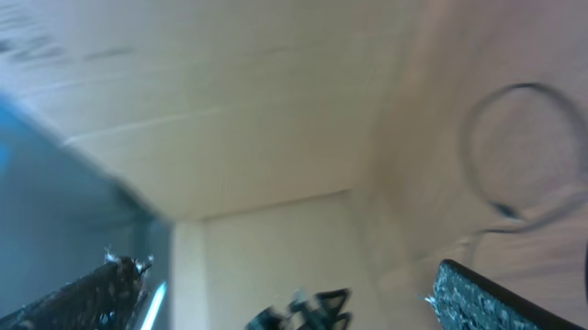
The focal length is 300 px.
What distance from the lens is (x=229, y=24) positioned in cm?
49.3

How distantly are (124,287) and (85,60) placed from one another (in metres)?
0.539

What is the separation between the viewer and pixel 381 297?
1064 millimetres

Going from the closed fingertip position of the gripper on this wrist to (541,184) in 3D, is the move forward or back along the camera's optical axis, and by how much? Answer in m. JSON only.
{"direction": "forward", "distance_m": 0.262}

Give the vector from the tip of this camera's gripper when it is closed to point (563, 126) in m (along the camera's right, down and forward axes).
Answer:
(0.292, -0.074, 0.223)

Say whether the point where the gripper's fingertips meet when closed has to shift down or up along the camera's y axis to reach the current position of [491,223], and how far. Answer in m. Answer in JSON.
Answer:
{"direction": "down", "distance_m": 0.057}

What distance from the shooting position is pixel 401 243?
2.601 ft

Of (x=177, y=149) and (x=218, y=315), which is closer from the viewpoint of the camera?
(x=177, y=149)

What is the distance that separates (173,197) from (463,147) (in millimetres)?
848

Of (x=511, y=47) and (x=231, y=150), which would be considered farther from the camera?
(x=231, y=150)

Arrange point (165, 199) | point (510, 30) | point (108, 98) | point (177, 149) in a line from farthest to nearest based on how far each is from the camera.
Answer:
point (165, 199), point (177, 149), point (108, 98), point (510, 30)

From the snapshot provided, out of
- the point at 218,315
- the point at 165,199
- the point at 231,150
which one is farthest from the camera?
the point at 218,315

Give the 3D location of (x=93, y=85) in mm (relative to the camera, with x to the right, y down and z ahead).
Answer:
(-359, -141, 536)

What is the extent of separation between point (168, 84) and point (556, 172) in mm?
611

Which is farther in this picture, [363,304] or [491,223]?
[363,304]

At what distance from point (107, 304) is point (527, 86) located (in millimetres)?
443

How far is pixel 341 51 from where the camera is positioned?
1.999 ft

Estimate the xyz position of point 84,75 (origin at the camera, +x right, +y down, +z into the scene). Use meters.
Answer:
(-0.358, -0.153, 0.513)

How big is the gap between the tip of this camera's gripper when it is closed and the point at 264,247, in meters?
1.138

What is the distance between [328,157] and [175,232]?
2.173ft

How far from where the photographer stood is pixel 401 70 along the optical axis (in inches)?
24.30

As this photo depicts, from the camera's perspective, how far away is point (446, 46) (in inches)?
18.40

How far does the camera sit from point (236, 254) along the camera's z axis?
1.170 m

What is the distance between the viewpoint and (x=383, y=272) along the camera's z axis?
0.982m

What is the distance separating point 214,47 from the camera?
52.6 centimetres

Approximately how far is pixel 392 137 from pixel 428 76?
0.209m

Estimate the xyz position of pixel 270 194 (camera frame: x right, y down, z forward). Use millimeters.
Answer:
(-82, 122, 1161)
